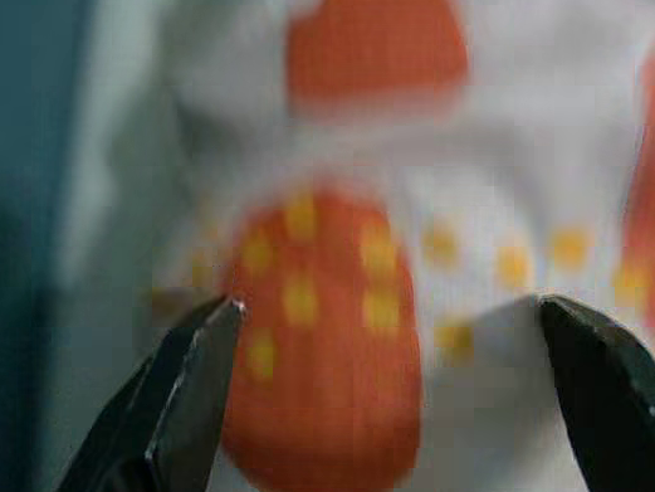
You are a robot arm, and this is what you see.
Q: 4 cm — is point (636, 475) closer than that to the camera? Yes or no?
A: no
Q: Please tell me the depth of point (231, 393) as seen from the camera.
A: Depth: 10.9 cm.
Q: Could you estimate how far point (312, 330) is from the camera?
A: Roughly 10.9 cm from the viewpoint.
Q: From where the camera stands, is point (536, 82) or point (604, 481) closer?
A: Point (604, 481) is closest.
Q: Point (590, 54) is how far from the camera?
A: It's about 11.2 cm away.
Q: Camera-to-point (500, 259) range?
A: It's 10.8 cm away.
